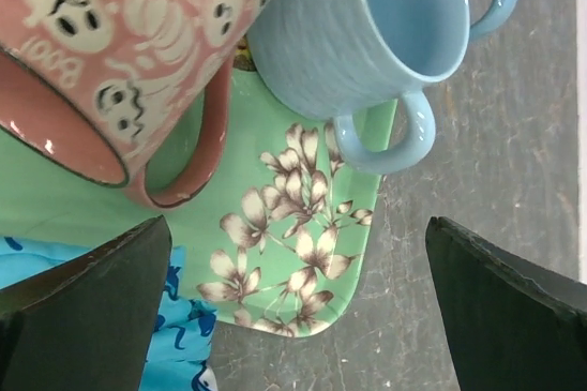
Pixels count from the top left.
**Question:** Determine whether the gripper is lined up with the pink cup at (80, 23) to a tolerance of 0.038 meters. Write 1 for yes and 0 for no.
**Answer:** 0

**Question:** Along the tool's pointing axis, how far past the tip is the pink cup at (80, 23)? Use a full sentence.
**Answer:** The axial distance from the jaws to the pink cup at (80, 23) is 0.032 meters.

